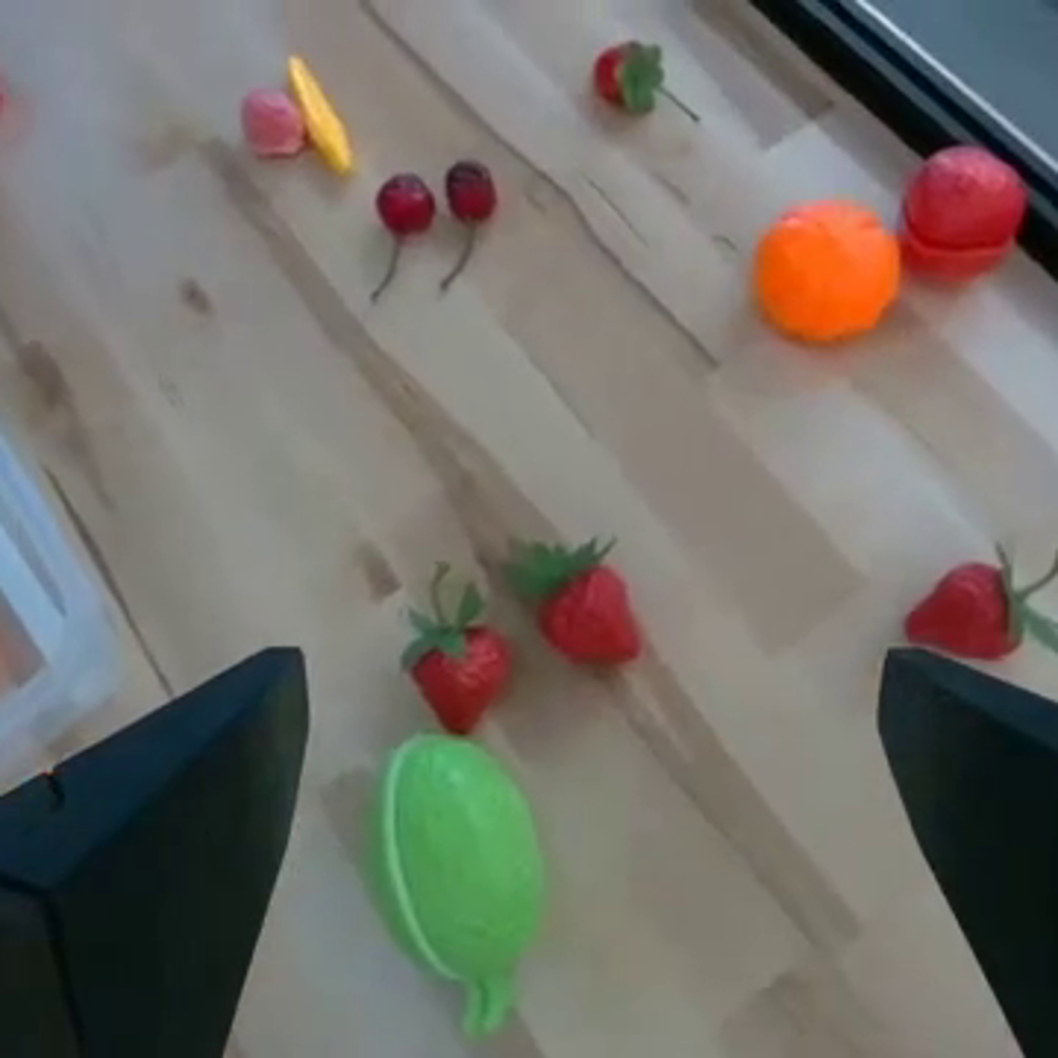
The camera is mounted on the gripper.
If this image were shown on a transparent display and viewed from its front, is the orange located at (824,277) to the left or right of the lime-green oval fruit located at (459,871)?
right

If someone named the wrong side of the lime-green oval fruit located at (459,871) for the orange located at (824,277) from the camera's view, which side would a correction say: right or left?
right

